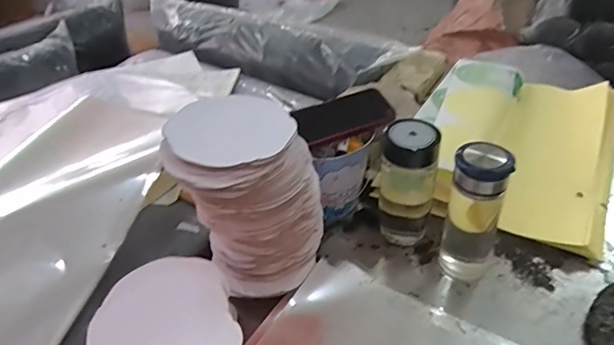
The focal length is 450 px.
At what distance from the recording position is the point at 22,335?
58.8 centimetres

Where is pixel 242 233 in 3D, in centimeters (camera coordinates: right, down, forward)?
(-7.5, 7.1, 53.6)

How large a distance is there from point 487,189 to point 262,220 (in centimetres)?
27.0

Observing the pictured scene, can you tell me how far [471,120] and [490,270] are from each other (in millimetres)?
322

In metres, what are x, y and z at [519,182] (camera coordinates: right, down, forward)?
(0.361, 0.016, 0.759)

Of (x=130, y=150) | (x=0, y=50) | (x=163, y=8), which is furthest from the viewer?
(x=163, y=8)

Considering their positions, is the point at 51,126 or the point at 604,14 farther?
the point at 604,14

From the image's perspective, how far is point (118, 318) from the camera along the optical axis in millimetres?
515

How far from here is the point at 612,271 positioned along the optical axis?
62.6cm

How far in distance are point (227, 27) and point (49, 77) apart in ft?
1.69

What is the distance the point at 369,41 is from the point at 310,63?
0.16 meters

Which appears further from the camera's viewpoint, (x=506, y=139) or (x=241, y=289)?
(x=506, y=139)

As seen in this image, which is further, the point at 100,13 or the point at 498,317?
the point at 100,13

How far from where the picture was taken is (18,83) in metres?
1.17

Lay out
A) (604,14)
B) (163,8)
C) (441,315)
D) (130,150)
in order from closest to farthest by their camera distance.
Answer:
(441,315)
(130,150)
(163,8)
(604,14)

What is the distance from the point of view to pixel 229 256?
2.002 feet

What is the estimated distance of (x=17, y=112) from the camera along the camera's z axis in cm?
104.7

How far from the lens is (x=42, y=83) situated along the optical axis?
125.0cm

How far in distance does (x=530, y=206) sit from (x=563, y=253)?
88mm

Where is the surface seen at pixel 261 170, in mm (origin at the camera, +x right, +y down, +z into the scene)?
(-47, -2, 469)

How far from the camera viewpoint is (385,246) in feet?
2.29

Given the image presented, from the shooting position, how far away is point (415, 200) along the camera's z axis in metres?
0.66

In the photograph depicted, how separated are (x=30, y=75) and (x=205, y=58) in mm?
470
